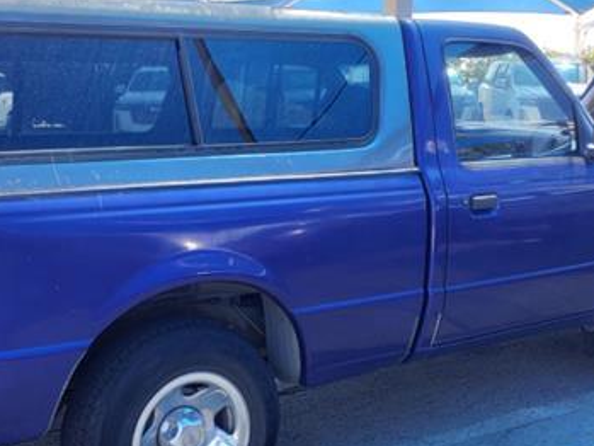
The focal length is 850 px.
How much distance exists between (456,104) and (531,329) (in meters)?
1.24

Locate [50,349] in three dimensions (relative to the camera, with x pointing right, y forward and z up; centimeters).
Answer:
(-82, 275, -42)

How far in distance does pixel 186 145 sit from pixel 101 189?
0.43 meters

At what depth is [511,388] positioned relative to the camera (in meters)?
4.94

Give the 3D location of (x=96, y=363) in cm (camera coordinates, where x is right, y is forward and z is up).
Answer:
(-71, 294, -50)

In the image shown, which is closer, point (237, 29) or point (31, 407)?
point (31, 407)

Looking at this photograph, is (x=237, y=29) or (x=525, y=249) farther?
(x=525, y=249)

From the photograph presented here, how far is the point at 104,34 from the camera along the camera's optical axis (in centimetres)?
299

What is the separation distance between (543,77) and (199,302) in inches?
86.8

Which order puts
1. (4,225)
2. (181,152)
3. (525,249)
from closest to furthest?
(4,225), (181,152), (525,249)

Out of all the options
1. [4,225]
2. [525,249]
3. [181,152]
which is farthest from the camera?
[525,249]

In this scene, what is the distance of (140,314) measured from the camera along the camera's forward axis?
3104 mm

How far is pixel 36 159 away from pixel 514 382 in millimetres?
3338

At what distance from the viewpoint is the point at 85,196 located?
2821 millimetres

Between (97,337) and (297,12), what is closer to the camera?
(97,337)

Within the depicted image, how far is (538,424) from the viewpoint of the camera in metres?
4.42

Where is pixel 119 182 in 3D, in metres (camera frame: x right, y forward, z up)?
(-0.61, 2.91, 0.14)

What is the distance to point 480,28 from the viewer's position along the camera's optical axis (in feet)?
13.5

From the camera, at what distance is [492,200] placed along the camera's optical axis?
3923 mm

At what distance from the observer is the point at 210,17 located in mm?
3278

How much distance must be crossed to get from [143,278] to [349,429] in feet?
6.06

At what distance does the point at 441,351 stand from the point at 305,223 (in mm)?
1110

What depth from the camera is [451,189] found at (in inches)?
150
